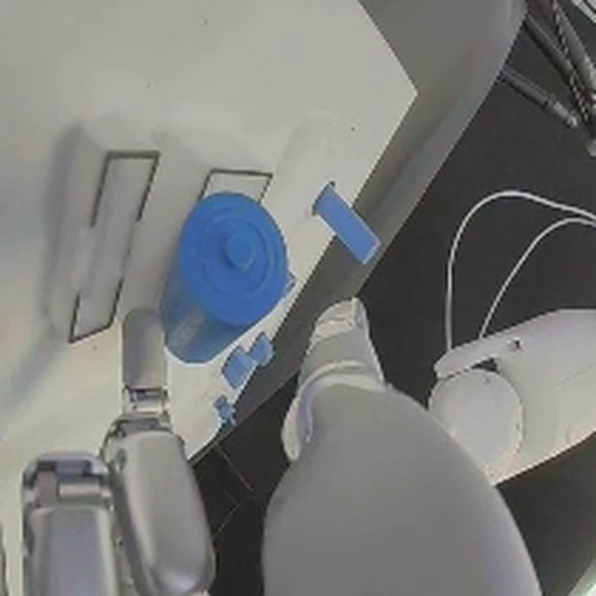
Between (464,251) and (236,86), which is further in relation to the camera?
(464,251)

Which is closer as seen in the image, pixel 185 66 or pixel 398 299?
pixel 185 66

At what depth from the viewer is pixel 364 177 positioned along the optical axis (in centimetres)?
31.6

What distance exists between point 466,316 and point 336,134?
1.952 ft

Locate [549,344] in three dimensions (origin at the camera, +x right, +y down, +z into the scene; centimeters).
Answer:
(24.4, 2.2, 33.6)

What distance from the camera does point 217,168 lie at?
0.12 metres

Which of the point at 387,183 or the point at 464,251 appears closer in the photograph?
the point at 387,183

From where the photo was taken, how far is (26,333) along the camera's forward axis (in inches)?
4.01

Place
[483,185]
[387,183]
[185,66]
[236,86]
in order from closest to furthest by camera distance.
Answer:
[185,66] → [236,86] → [387,183] → [483,185]

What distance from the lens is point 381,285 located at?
77.6 centimetres

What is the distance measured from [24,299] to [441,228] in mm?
724

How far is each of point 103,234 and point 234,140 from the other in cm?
6.3

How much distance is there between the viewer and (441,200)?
71.2 centimetres

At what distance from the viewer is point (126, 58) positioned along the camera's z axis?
3.38 inches

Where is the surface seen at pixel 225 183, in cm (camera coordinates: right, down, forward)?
(-2.3, -3.1, 12.4)

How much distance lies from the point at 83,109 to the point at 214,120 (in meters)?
0.05

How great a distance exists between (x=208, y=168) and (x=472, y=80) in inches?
18.68

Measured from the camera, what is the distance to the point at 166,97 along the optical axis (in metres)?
0.10

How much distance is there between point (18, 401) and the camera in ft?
0.37

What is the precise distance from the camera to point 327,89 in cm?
18.1

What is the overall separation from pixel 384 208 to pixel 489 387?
23.8 cm

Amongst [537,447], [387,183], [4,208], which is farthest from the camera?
[387,183]

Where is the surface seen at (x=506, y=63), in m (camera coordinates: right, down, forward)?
(0.380, -0.352, 0.627)
